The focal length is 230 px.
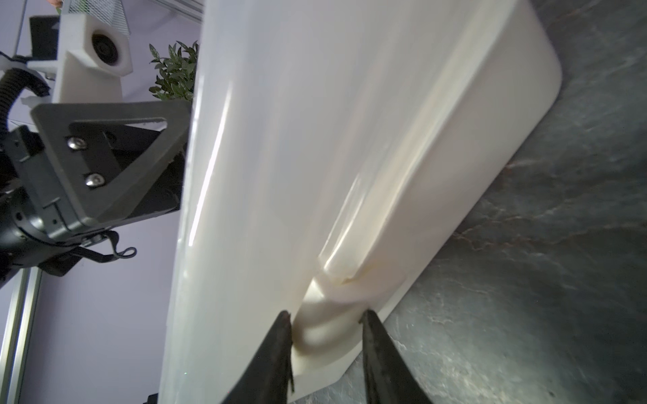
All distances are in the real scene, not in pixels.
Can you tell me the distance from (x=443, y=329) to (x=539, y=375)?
0.128ft

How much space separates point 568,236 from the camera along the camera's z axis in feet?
0.283

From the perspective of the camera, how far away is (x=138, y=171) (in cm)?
11.1

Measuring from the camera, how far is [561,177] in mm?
89

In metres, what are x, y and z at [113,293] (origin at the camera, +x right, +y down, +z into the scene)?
(-0.500, 0.211, 0.537)

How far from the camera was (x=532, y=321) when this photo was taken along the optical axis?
9.3cm

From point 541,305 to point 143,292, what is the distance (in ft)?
2.412

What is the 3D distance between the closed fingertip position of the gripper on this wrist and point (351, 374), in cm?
12.1

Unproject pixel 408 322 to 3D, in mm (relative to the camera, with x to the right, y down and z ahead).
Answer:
(53, 73, 142)

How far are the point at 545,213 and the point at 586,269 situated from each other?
22 mm

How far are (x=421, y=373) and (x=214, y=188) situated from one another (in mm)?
147

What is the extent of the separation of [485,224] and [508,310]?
0.118 ft

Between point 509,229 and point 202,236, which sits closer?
point 202,236

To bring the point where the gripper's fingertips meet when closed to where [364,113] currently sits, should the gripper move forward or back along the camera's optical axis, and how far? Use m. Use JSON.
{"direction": "back", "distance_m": 0.041}

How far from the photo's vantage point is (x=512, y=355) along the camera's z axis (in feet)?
0.319

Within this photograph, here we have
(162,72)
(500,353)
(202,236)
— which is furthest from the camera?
(162,72)

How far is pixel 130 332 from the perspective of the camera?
556mm

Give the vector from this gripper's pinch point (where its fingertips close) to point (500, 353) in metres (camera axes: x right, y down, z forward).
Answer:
(0.078, 0.014, 0.006)

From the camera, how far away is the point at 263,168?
0.061 metres

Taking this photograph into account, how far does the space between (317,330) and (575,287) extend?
0.318ft

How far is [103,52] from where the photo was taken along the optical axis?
15.5 centimetres

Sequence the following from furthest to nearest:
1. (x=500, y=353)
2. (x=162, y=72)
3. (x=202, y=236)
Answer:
(x=162, y=72) > (x=500, y=353) > (x=202, y=236)

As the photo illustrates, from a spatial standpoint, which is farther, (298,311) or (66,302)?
(66,302)

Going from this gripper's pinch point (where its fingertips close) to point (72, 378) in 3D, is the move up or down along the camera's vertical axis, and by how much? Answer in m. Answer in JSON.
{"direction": "down", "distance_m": 0.332}

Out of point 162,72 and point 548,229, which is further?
point 162,72

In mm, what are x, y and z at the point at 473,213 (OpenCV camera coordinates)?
(76, 8, 116)

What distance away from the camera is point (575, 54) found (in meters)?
0.089
